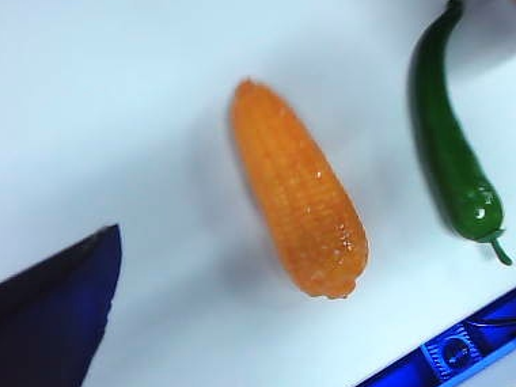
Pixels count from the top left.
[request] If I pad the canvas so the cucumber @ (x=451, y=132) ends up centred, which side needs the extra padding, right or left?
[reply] right
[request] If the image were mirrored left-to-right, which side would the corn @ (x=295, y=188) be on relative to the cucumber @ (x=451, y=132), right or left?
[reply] right
